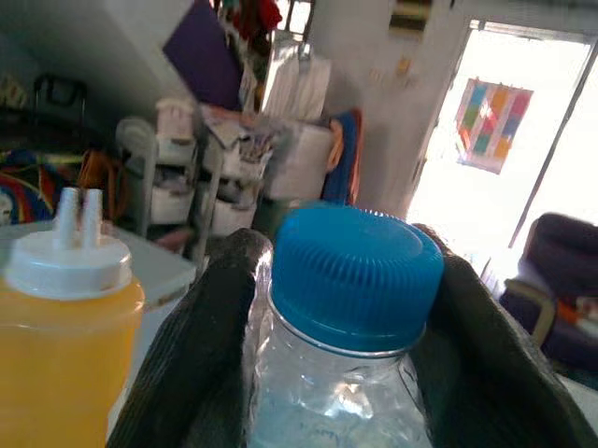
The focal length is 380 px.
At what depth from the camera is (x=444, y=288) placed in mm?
68

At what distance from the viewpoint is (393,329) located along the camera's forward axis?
63 mm

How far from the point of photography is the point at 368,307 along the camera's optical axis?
0.199 feet

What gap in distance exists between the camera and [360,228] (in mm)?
71

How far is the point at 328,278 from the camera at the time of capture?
0.202 ft

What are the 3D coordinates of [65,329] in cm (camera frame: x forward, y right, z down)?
(11.6, -7.2, 3.4)

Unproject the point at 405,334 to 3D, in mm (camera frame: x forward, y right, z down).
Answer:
(65, 19, 20)

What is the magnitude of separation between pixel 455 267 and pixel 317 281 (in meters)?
0.028

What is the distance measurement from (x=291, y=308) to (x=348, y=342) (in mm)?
11

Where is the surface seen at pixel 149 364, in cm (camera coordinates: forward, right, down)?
(6.0, -2.4, 2.3)

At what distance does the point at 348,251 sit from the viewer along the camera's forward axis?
0.063m

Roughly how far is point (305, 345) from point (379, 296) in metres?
0.018

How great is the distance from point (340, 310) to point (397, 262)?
0.040ft

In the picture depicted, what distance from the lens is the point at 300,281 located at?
64mm

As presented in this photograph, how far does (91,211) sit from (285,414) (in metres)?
0.095

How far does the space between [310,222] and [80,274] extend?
86mm

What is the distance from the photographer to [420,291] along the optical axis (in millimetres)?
63

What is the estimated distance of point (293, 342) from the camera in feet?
0.225
